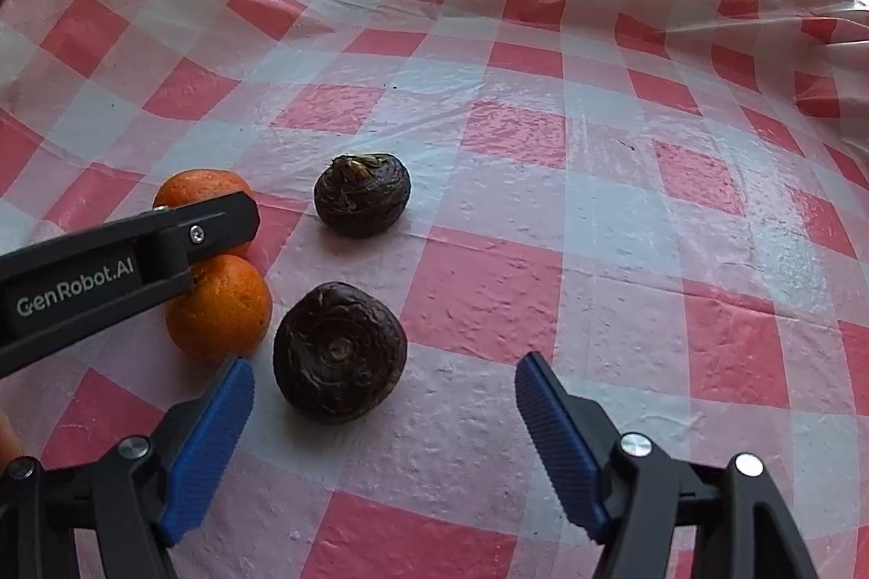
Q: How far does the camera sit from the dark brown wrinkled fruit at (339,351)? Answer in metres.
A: Its depth is about 0.122 m.
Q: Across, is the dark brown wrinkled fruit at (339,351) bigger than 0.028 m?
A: Yes.
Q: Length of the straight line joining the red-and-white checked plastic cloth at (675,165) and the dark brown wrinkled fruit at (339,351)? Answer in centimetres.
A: About 21.2 cm apart.
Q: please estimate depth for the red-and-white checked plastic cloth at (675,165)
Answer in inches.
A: The depth is 8.0 in.
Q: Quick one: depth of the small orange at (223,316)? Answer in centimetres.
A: I'd say 12.6 cm.
